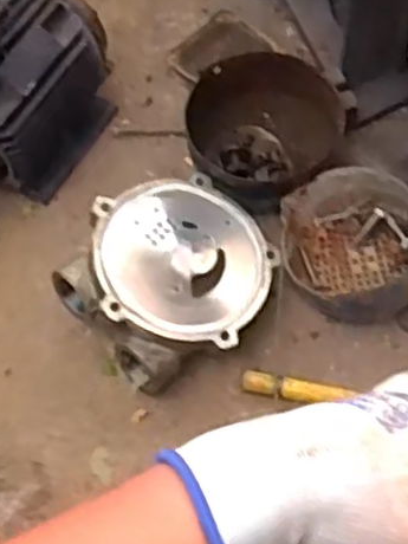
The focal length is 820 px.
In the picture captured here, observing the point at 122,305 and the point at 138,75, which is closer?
the point at 122,305

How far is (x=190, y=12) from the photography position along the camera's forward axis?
3.876 ft

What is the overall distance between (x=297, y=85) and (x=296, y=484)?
2.450 feet

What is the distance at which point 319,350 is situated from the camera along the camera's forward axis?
0.941 metres

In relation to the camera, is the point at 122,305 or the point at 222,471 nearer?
the point at 222,471

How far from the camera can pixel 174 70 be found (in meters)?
1.131

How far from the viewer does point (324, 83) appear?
997 mm

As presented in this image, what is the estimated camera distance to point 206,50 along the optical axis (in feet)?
3.771

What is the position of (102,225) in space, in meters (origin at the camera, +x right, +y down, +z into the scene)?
(-0.110, -0.052, 0.901)

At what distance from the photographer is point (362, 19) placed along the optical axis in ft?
3.346

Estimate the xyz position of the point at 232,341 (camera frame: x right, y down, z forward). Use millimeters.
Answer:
(31, 73, 879)

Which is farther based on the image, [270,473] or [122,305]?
[122,305]

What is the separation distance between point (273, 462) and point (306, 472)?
1.5 centimetres

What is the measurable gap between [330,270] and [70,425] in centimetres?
34.4

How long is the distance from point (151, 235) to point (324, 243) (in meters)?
0.213

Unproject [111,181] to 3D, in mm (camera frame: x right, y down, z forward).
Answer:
(-116, -116, 1049)

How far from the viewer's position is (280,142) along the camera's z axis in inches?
42.19

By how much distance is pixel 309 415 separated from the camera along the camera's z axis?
0.389 meters

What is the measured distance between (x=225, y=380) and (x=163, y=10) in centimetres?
57.5

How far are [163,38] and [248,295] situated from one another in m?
0.448

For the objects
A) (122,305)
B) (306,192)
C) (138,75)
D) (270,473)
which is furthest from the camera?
(138,75)

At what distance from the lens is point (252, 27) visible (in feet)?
3.774

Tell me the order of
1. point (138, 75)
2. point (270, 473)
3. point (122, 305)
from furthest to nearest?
point (138, 75) > point (122, 305) > point (270, 473)
